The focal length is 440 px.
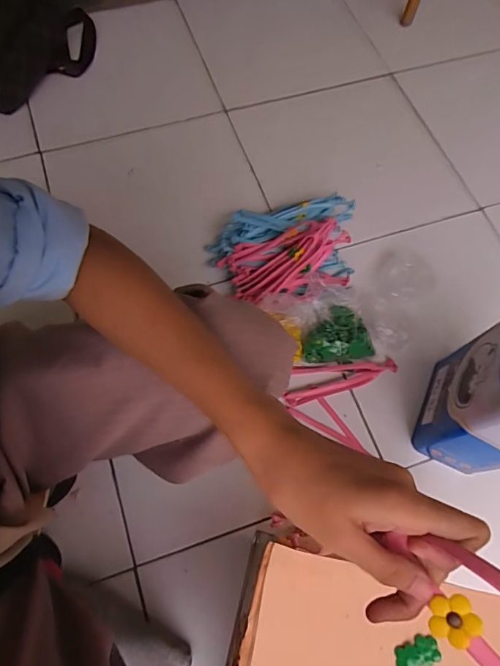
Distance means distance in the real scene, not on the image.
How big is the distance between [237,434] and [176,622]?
1.563 feet

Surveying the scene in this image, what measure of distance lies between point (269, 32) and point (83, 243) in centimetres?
92.7

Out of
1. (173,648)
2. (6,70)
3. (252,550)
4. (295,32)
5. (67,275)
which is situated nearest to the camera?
(67,275)

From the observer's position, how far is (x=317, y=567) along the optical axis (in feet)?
1.31

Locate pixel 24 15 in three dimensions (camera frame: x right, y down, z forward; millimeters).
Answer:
(-465, -651, 883)

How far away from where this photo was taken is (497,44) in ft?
3.44

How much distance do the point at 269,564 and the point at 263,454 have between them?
213mm

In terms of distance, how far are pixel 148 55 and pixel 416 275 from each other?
80.2cm

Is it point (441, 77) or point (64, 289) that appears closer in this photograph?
point (64, 289)

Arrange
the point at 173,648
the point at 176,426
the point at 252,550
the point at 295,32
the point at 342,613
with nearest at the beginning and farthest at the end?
the point at 176,426
the point at 342,613
the point at 173,648
the point at 252,550
the point at 295,32

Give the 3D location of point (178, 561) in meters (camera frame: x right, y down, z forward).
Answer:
(-0.103, 0.326, 0.608)

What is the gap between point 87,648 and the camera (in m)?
0.34

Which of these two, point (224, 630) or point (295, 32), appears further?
point (295, 32)

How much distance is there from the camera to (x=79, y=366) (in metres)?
0.35

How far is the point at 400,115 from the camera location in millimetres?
991

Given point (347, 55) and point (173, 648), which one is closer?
point (173, 648)

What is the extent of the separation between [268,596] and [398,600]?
0.19m

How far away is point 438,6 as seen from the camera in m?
1.06

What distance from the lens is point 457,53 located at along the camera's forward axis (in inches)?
40.65

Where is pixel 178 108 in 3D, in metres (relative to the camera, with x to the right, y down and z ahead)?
(-0.179, -0.549, 1.074)

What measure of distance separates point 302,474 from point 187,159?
2.641 ft

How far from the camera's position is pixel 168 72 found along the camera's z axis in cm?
102.8

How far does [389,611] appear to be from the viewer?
0.746 ft
